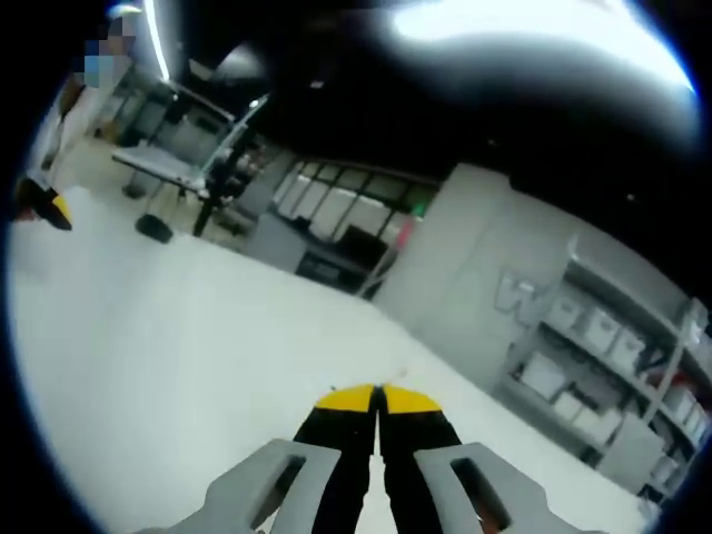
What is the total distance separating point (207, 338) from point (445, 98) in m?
3.045

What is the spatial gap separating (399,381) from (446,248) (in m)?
2.478

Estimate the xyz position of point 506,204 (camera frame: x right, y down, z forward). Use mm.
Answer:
(1649, -856, 2396)

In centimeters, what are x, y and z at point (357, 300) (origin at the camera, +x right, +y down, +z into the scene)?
(-5.1, 10.7, 95.8)

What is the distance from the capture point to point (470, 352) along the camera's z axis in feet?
7.301

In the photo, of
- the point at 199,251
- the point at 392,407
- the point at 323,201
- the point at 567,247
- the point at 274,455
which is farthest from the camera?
the point at 323,201

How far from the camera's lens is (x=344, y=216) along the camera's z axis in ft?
14.023

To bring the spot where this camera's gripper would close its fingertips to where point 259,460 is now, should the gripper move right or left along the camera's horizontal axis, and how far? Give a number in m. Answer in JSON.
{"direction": "left", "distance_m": 0.042}

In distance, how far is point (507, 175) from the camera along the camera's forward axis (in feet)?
8.011

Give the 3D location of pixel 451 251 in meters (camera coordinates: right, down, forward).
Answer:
(0.966, -0.274, 2.679)

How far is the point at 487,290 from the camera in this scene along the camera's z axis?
229.8cm

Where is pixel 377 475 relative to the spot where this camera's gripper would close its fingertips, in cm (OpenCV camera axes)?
(-0.3, 16.4, 5.8)

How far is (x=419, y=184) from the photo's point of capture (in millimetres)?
3684

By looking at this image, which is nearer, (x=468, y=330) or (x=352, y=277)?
(x=468, y=330)

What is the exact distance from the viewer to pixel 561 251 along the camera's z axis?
74.66 inches

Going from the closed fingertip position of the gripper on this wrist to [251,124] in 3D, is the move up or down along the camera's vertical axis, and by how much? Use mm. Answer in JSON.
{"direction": "up", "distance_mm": 423}

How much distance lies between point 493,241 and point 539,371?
1.500 m

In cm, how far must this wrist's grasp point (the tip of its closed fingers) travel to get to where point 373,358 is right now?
40.0

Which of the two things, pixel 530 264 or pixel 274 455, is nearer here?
pixel 274 455

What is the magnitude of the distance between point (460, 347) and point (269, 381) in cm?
241.6

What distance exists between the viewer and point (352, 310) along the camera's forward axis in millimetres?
772

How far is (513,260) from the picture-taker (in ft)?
7.251

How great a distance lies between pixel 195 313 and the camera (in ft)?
0.855

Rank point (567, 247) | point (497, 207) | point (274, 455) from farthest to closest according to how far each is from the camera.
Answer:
point (497, 207)
point (567, 247)
point (274, 455)

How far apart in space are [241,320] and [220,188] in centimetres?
46.6

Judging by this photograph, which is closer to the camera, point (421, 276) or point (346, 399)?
point (346, 399)

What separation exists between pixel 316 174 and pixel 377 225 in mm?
2203
